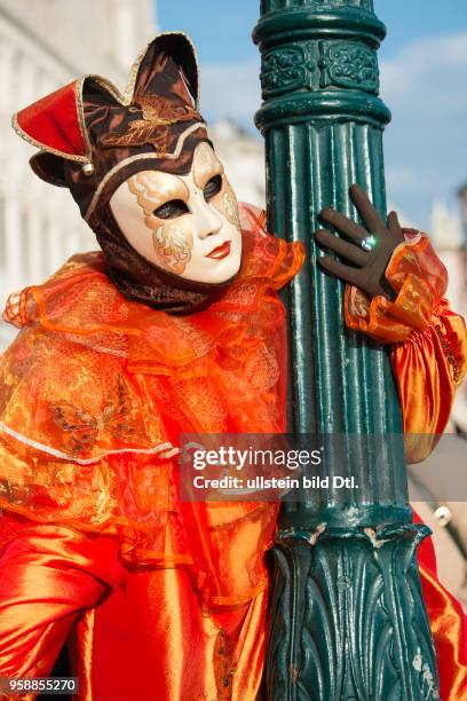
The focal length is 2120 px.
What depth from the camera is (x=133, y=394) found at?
3.87m

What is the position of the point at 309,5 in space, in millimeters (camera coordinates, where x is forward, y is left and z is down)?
(3736, -134, -607)

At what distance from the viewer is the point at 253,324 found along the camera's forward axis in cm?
400

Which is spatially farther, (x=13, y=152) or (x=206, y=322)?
(x=13, y=152)

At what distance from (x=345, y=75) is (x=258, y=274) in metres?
0.44

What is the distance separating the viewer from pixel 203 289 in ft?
12.9

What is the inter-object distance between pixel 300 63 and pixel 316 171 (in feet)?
0.63

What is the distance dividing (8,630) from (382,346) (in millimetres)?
831

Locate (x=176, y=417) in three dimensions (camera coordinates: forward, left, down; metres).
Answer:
(3.89, 0.10, 0.12)

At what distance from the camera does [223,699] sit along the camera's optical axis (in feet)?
12.7

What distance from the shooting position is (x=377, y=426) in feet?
12.3

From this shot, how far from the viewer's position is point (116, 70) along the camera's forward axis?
42.8 meters

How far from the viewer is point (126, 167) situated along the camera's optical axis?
3852 millimetres

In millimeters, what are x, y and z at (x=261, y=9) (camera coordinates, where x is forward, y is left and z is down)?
(3877, -51, -622)

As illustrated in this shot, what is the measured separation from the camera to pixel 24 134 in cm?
395

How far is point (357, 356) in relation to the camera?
3.75m

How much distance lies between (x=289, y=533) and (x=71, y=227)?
36.5 meters

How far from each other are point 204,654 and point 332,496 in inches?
16.6

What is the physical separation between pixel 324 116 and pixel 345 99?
0.16ft

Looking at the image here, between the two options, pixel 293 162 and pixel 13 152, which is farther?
pixel 13 152

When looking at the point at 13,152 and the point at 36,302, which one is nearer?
the point at 36,302
